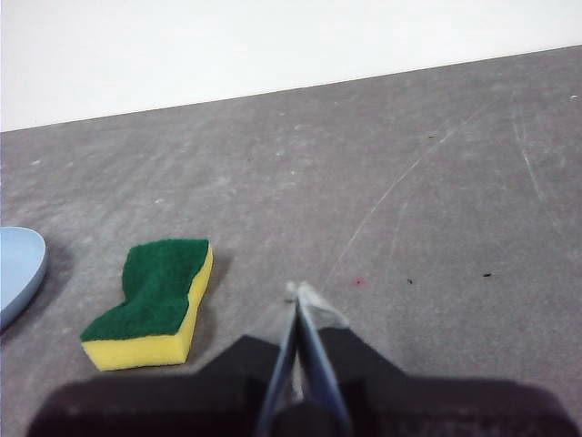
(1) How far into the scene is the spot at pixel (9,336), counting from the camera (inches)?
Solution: 12.8 in
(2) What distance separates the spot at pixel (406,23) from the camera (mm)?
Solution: 690 mm
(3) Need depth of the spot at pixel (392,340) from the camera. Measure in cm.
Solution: 26.0 cm
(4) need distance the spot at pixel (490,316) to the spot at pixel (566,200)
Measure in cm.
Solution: 15.4 cm
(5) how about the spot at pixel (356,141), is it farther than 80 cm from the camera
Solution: no
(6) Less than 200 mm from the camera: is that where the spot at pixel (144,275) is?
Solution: no
